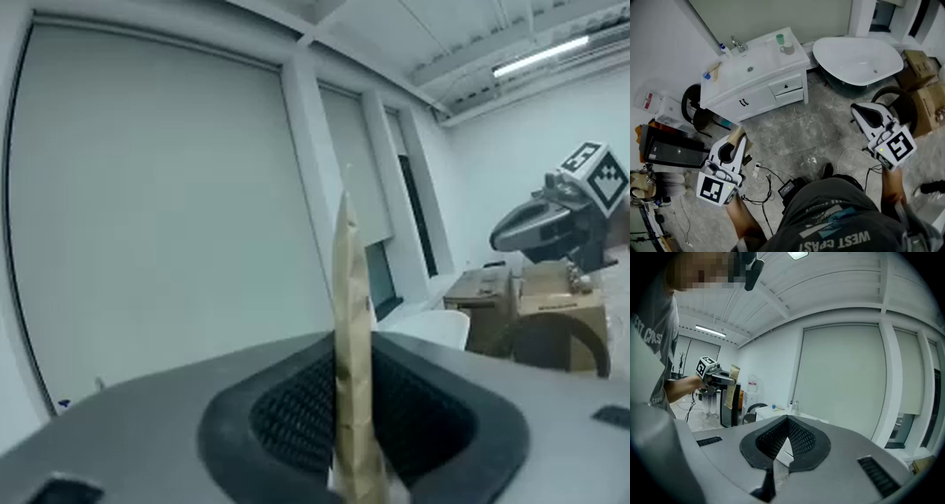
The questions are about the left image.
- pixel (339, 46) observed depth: 166.8 centimetres
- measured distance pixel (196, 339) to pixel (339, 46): 213.6 centimetres
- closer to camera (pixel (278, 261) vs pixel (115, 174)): pixel (115, 174)
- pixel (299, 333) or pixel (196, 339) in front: pixel (196, 339)
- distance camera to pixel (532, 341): 99.1 centimetres
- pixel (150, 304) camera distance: 105.5 centimetres
